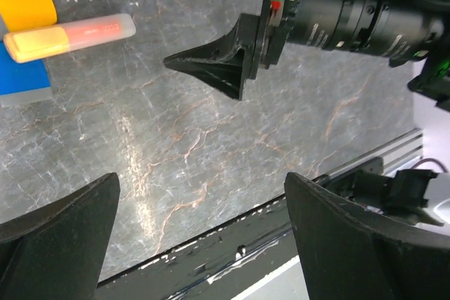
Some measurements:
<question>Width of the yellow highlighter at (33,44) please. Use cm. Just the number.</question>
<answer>2.3</answer>
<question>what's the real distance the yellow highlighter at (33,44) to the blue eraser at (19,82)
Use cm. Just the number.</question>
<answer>3.5</answer>
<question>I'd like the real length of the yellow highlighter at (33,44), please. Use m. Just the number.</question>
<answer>0.117</answer>
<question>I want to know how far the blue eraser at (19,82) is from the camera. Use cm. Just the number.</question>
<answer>23.8</answer>
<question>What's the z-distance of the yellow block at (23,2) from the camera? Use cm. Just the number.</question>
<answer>23.4</answer>
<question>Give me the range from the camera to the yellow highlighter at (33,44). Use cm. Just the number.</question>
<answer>22.8</answer>
